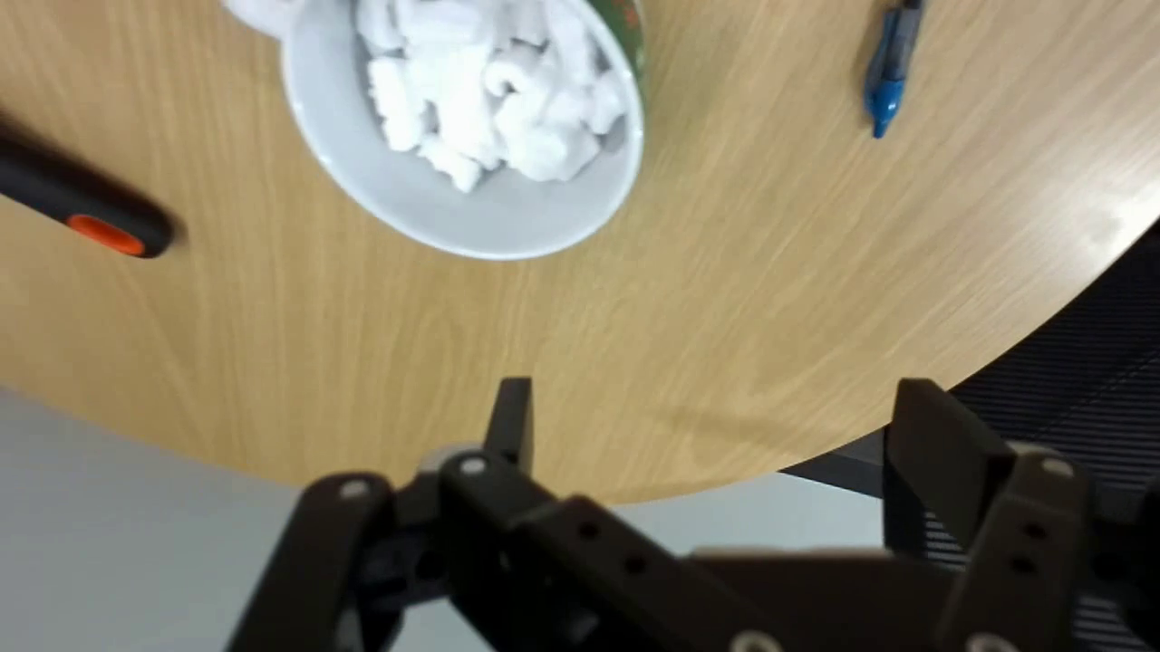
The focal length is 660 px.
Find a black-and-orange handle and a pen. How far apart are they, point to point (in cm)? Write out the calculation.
Black-and-orange handle: at (82, 201), depth ~ 36.2 cm
Pen: at (893, 72), depth ~ 26.9 cm
Offset across the image ~ 40.0 cm
Depth offset = 36.2 - 26.9 = 9.3 cm
Total distance = sqrt(offset across the image**2 + depth offset**2) = sqrt(40.0**2 + 9.3**2) = 41.1 cm
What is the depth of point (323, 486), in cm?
10.8
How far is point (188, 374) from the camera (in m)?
0.527
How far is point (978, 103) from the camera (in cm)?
28.1
